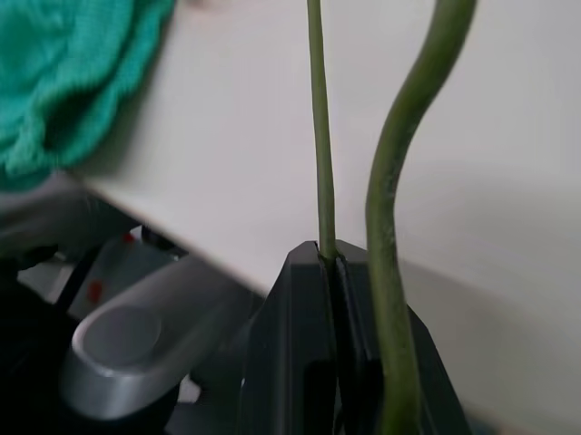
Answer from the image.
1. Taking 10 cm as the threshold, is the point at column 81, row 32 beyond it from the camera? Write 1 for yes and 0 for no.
1
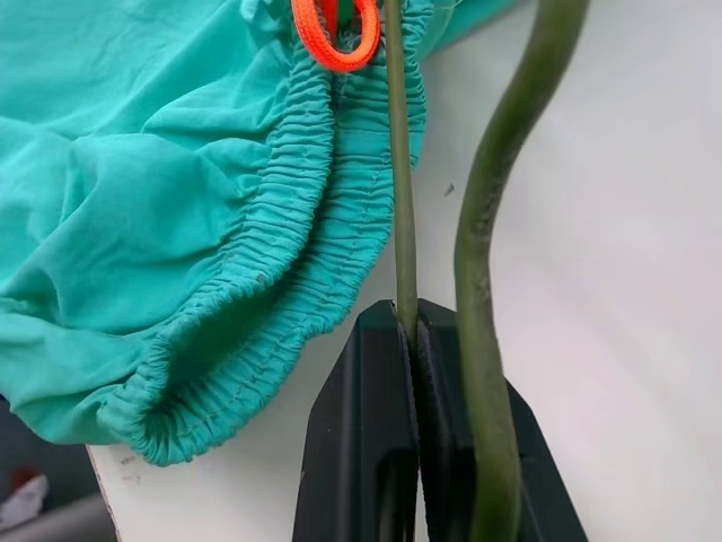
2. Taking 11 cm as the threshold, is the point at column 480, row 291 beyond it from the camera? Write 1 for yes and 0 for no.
0
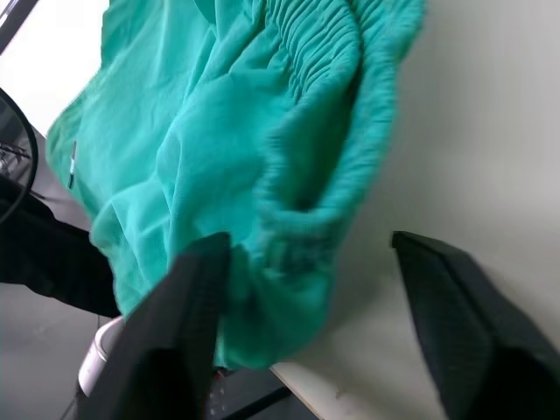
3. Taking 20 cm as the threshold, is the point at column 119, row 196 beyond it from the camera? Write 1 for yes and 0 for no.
0
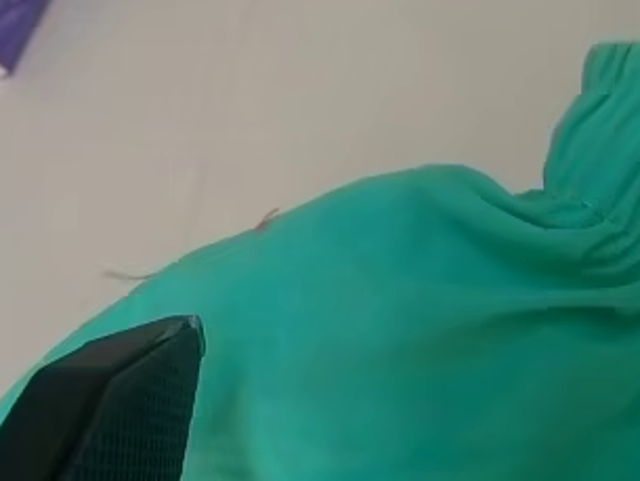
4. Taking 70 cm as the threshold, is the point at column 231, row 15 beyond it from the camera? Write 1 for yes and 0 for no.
0
